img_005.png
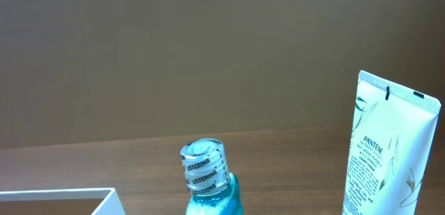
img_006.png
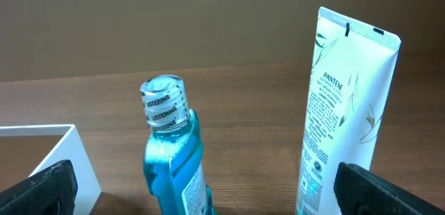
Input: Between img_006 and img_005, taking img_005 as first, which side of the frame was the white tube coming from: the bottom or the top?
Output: The bottom.
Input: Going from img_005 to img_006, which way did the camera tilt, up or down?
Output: Down.
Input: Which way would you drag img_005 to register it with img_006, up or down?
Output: Up.
